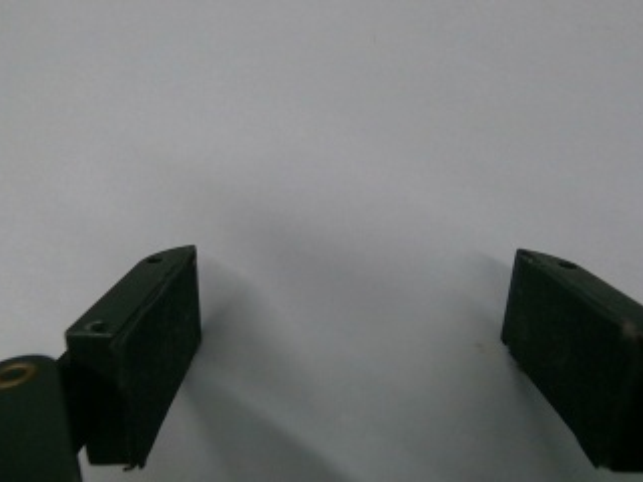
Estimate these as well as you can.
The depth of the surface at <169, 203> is 108 millimeters.
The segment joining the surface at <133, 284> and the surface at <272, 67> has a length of 104 millimeters.
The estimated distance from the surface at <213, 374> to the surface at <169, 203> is 43 millimeters.
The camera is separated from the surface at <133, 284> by 70 millimeters.
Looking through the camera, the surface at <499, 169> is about 129 millimeters away.
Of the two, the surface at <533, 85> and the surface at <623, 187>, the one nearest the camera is the surface at <623, 187>.
